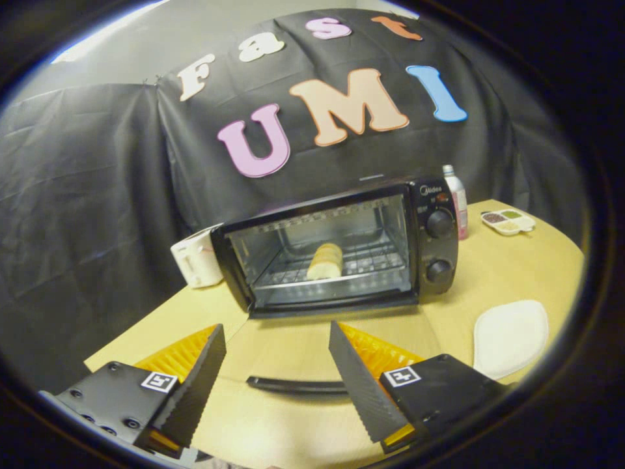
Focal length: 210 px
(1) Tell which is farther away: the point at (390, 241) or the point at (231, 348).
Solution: point at (390, 241)
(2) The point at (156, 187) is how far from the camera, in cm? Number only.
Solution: 76.4
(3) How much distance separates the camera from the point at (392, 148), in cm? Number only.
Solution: 62.4
